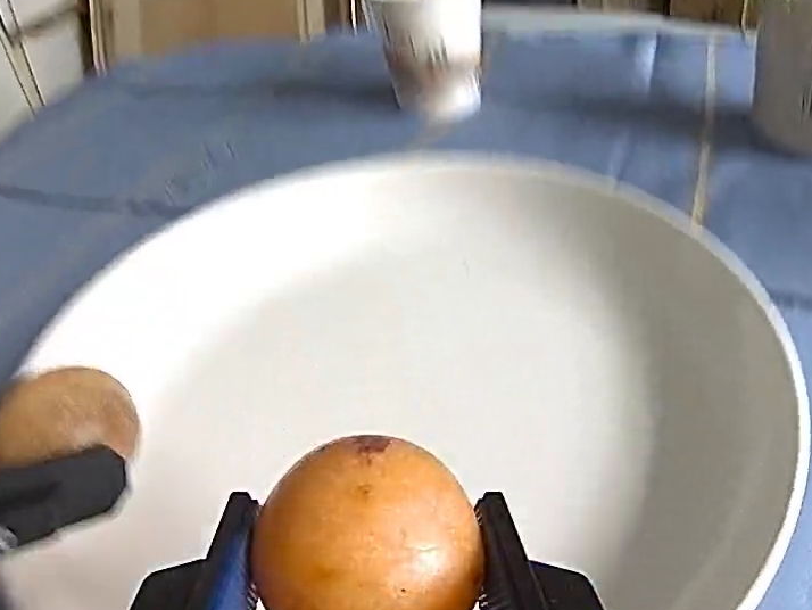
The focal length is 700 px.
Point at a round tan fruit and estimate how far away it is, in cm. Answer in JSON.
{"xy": [367, 558], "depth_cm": 9.9}
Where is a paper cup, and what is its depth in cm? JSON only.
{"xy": [424, 3], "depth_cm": 36.5}
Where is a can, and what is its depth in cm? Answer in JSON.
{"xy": [810, 30], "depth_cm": 27.6}
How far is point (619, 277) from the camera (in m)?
0.252
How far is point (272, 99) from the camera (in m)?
0.483
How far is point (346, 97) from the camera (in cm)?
46.5
